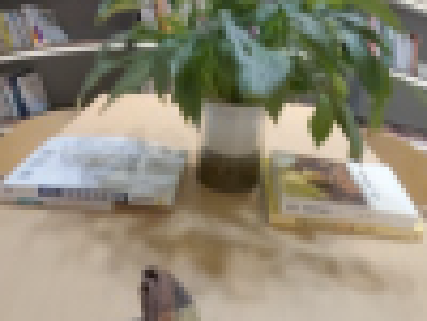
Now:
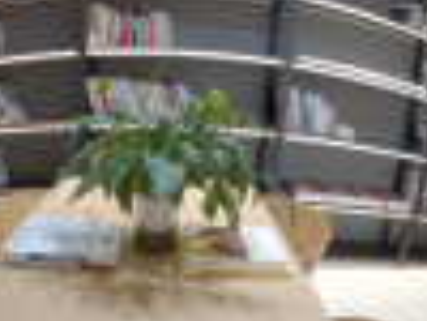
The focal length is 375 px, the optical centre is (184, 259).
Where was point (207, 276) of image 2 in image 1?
[308, 228]
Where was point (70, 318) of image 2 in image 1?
[93, 290]
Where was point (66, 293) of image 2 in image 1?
[90, 247]
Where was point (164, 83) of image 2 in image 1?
hidden
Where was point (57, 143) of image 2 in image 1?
hidden
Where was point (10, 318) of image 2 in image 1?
[0, 290]
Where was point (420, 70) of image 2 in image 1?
out of view
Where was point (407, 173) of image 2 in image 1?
out of view
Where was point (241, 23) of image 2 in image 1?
out of view
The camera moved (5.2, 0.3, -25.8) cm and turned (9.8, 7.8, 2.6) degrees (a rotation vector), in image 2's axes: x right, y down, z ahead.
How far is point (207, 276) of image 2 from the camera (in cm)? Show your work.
In image 1: (308, 228)
Lens distortion: too large to triangulate
Estimated depth ≈ 75.4 cm
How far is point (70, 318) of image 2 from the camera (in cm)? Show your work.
In image 1: (93, 290)
Lens distortion: too large to triangulate
Estimated depth ≈ 61.0 cm
